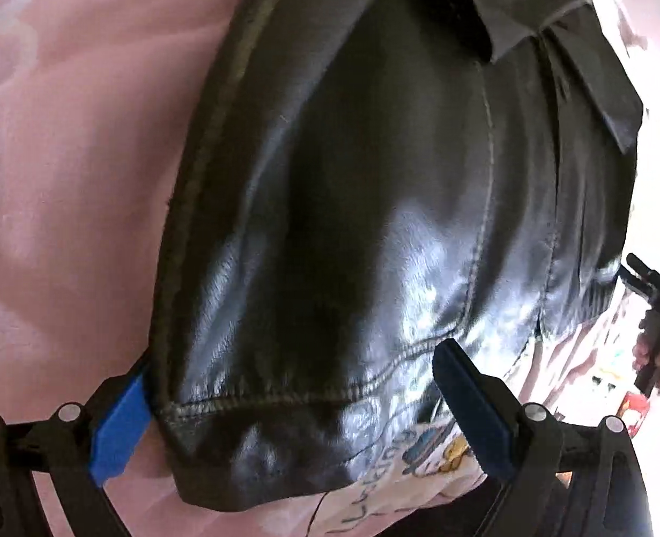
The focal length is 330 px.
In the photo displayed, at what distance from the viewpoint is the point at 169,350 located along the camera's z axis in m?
0.102

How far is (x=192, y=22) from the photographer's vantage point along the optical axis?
0.433 ft

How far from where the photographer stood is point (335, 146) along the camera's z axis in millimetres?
128

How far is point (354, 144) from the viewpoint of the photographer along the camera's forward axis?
0.419 feet

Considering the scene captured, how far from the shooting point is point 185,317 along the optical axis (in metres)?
0.102

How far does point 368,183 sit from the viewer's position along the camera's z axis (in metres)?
0.130

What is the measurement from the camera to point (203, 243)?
0.102 m

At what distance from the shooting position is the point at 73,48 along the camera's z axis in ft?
0.340

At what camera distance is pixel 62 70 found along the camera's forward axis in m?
0.104
